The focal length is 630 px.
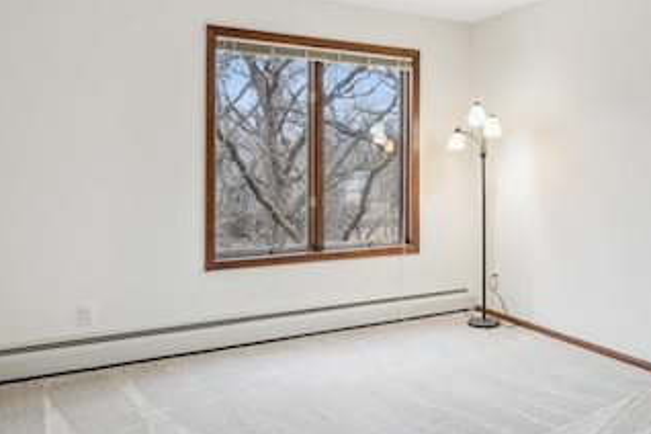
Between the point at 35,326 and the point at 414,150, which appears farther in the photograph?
the point at 414,150

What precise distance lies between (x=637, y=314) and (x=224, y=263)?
108 inches

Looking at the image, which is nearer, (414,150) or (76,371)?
(76,371)

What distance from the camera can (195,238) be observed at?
4.49 metres

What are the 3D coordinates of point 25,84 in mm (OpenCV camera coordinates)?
(-1678, -778, 4041)

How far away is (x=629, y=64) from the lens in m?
3.64

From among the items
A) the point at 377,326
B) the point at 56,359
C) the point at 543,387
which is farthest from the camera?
the point at 377,326

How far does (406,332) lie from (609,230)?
1.67m

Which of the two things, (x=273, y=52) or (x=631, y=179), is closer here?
(x=631, y=179)

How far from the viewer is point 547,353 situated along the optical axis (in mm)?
4072

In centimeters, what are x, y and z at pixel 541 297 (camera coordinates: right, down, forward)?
(161, 61, 455)

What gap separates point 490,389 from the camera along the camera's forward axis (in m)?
3.50

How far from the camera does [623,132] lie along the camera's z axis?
147 inches

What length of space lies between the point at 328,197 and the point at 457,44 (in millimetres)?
1702

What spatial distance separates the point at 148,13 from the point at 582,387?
11.5 ft

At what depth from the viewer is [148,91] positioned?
430 centimetres

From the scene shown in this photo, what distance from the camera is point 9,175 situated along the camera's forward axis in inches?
160

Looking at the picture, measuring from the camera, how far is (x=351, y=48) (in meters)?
4.79

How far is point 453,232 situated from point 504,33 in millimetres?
1683

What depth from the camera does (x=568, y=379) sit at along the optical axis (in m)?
3.56

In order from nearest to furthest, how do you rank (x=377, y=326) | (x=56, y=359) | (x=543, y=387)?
1. (x=543, y=387)
2. (x=56, y=359)
3. (x=377, y=326)

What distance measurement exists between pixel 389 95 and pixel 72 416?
10.0 ft

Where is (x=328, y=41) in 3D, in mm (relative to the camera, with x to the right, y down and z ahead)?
(44, -1303, 4717)
